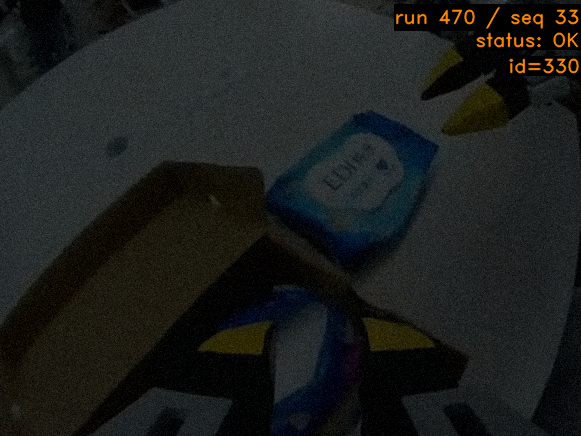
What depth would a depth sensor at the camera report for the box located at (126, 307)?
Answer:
It's 18.9 centimeters away.
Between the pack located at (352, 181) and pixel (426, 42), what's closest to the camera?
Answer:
The pack located at (352, 181), it seems.
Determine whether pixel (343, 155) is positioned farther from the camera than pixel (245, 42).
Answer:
No
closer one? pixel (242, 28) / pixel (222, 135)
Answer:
Pixel (222, 135) sits closer.
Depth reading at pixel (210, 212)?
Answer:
Roughly 23.7 centimeters from the viewpoint.
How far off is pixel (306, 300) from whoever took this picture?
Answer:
Approximately 20.1 centimeters.
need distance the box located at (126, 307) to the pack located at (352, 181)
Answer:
Estimated: 22.3 centimeters.
